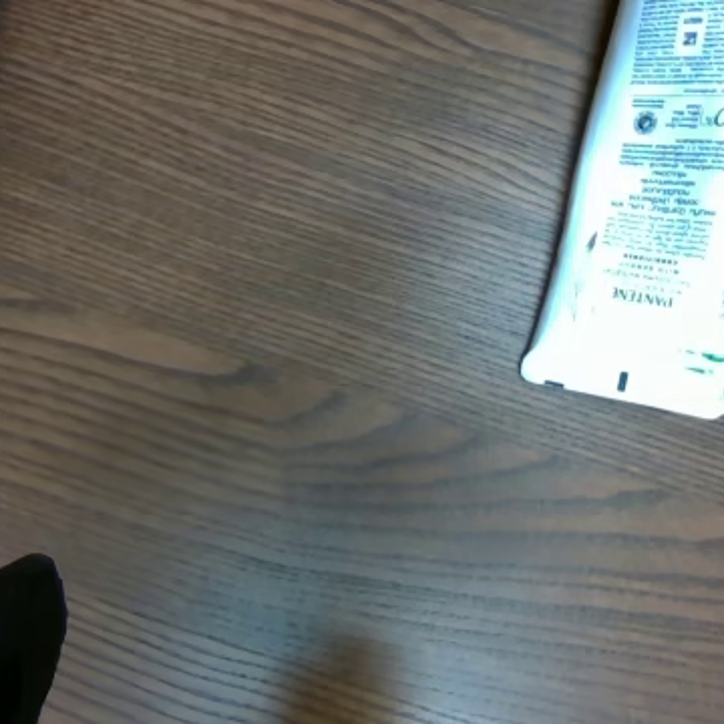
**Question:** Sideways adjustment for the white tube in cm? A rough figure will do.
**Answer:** 9 to the right

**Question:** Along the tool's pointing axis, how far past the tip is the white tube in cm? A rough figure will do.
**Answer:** 16

